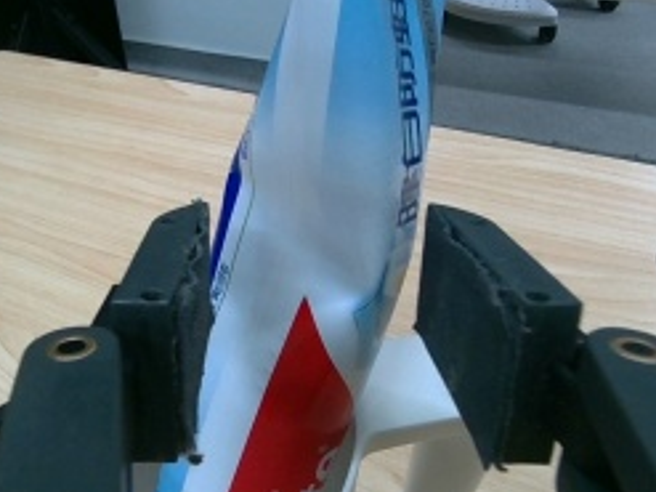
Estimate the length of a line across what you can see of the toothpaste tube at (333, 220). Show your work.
Real size ≈ 3.1 cm
Edge pixels: (227, 196), (413, 239)
Size in the image = √((413 - 227)² + (239 - 196)²) = 191 px
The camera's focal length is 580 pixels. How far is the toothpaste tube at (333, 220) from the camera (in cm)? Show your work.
Depth = focal length · real size / size in the image = 580 · 3.1 / 191 = 9.4 cm
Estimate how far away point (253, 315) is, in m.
0.11
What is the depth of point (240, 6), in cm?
160.6
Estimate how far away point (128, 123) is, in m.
0.41
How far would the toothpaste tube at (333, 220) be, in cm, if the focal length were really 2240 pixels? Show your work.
Depth = focal length · real size / size in the image = 2240 · 3.1 / 191 = 36.4 cm
